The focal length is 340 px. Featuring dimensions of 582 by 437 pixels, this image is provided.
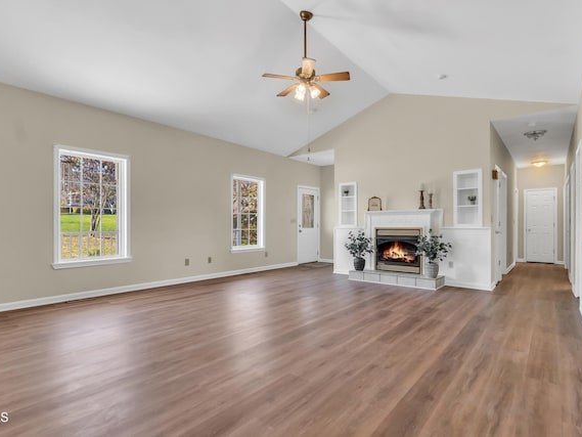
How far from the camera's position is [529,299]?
4859mm

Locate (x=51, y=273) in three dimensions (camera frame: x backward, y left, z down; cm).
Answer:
(-441, 316, 73)

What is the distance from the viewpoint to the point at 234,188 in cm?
707

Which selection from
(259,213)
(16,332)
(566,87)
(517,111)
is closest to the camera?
(16,332)

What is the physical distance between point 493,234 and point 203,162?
16.9ft

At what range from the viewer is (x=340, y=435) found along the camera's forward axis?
1728 millimetres

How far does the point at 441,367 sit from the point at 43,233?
15.7 feet

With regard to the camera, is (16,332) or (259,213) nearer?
(16,332)

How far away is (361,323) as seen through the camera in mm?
3603

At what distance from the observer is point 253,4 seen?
141 inches

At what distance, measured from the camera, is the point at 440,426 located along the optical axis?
1.82 metres

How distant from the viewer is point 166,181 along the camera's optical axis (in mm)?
5720

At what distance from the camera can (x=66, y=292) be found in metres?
4.55

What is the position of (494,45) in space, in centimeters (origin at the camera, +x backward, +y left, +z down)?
(-353, -207, -176)

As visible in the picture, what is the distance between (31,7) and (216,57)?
188cm

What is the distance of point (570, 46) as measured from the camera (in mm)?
3248

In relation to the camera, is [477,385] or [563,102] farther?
[563,102]

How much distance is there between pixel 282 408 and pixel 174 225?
4.44 m

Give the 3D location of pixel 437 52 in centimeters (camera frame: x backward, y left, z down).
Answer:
(-407, -173, -196)

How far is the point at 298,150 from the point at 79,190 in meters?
4.61

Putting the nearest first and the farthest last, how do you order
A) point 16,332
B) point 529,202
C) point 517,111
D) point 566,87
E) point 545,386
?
point 545,386
point 16,332
point 566,87
point 517,111
point 529,202

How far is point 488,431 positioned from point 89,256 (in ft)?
16.6

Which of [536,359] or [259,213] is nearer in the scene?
[536,359]
